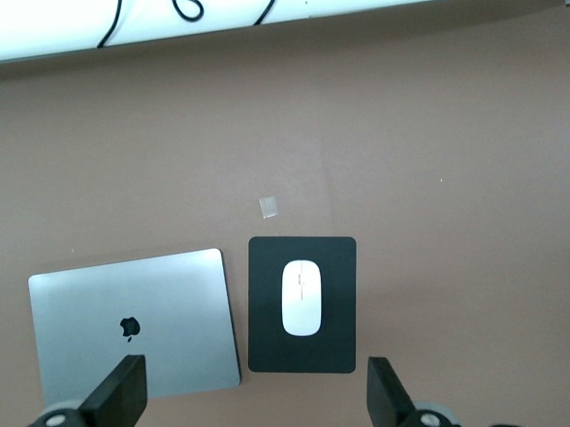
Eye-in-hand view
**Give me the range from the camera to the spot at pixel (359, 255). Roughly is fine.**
It's about 0.57 m away.

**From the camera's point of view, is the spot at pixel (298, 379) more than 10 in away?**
Yes

